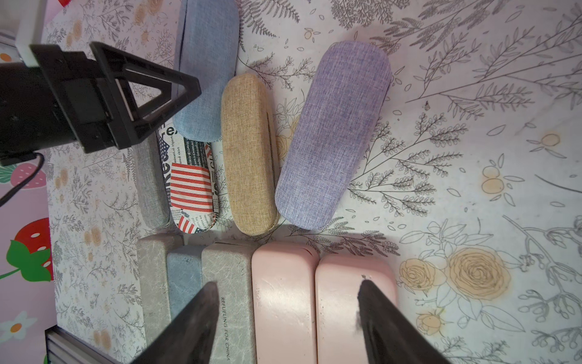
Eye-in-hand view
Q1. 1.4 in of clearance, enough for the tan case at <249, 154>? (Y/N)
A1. N

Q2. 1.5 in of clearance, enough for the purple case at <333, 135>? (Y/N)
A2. N

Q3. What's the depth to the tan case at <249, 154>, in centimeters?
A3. 21.3

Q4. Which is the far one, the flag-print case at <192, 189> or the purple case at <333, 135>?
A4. flag-print case

